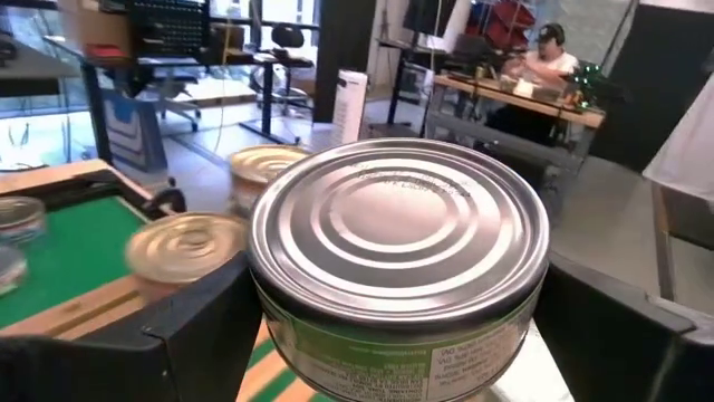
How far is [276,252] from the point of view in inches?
3.32

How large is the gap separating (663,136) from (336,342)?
17.585ft

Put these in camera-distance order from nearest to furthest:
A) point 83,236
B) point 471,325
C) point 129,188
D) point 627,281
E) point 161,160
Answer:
point 471,325
point 83,236
point 129,188
point 627,281
point 161,160

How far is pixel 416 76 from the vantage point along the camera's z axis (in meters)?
4.440

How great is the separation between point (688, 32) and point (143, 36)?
5.009 meters

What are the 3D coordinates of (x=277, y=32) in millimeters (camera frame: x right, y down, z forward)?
(-794, -1587, 3371)

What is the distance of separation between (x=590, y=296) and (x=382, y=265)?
4.5cm

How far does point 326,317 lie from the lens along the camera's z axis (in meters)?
0.072

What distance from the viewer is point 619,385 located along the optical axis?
0.229 feet

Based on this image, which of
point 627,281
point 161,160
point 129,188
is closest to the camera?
point 129,188

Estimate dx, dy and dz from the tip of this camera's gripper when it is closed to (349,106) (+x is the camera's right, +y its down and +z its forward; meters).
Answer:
(-0.082, -0.586, 2.037)

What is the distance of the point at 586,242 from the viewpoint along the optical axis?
2.629 meters

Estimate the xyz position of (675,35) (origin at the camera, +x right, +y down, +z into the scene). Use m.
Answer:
(3.308, -1.760, 3.774)

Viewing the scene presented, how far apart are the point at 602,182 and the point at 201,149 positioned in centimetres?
408.0

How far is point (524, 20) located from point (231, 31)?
2706 millimetres

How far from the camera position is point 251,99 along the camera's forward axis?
4.191 m

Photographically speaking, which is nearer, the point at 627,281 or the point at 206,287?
the point at 206,287

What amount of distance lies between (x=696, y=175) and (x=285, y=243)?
17.814 ft

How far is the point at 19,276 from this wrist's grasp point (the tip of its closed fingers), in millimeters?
578

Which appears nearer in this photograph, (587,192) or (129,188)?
(129,188)

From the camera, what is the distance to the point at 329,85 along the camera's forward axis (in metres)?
3.731

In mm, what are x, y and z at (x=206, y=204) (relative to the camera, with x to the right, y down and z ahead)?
(-1001, 18, 2326)

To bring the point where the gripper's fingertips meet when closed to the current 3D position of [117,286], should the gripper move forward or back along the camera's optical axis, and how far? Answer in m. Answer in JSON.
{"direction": "forward", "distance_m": 0.171}

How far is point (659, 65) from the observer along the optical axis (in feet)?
12.848

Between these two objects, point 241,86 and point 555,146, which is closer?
point 555,146

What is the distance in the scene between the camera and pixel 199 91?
144.88 inches

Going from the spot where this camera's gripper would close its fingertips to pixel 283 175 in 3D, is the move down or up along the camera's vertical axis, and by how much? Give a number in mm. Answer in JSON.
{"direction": "up", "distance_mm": 26}
